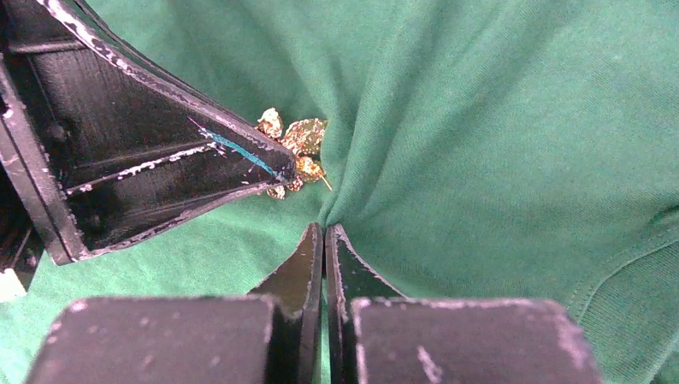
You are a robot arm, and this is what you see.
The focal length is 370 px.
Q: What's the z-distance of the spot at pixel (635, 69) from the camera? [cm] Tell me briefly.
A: Around 14.8 cm.
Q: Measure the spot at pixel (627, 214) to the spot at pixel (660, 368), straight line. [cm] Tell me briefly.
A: It comes to 6.3 cm.
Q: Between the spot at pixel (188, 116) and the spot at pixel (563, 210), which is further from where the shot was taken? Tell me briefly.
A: The farther one is the spot at pixel (563, 210).
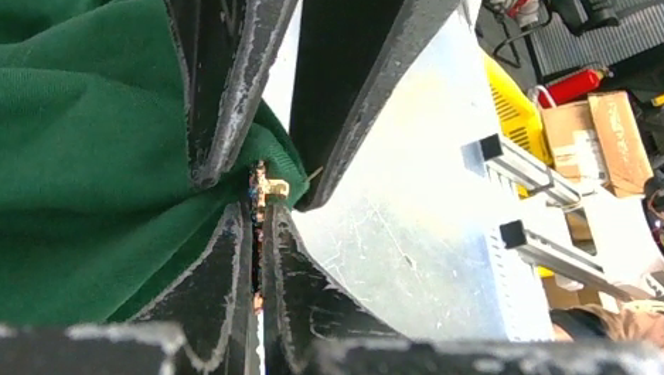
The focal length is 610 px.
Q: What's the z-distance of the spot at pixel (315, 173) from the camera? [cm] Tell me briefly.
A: Around 14.7 cm.
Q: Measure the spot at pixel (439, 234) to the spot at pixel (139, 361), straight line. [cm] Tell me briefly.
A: It comes to 58.9 cm.
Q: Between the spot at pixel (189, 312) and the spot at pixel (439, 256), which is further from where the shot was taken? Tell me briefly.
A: The farther one is the spot at pixel (439, 256).
